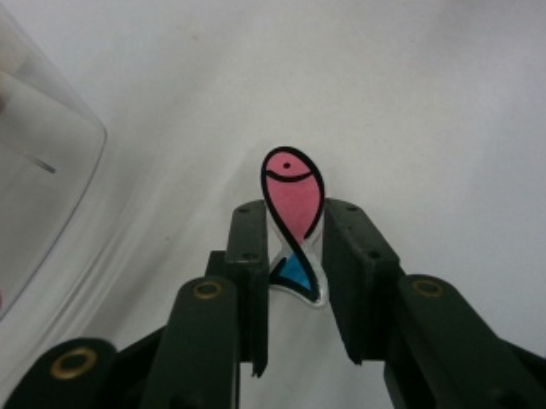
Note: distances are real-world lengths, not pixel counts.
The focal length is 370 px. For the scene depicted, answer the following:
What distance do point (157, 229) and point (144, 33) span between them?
0.092 meters

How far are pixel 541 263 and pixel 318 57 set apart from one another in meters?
0.118

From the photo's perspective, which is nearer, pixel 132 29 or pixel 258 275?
pixel 258 275

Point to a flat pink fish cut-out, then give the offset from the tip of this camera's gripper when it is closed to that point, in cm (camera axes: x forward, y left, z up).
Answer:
(292, 188), offset (-1.3, 0.2, 1.2)

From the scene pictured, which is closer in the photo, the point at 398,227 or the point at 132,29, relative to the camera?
the point at 398,227

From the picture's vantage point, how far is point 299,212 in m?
0.097

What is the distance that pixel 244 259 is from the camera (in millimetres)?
74

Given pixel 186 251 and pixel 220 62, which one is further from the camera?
pixel 220 62

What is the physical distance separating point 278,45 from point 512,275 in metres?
0.130

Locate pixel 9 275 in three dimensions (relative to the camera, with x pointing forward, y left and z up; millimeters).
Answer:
(135, 99, -27)

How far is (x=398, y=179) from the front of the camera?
0.475 feet

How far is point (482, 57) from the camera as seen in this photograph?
0.161 m

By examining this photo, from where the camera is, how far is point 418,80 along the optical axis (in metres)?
0.157

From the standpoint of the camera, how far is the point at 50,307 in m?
0.132

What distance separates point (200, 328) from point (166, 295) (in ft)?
0.262

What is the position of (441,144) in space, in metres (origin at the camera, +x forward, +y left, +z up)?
(0.149, -0.067, 0.024)

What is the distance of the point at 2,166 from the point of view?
0.148m

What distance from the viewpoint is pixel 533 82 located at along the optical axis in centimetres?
15.7
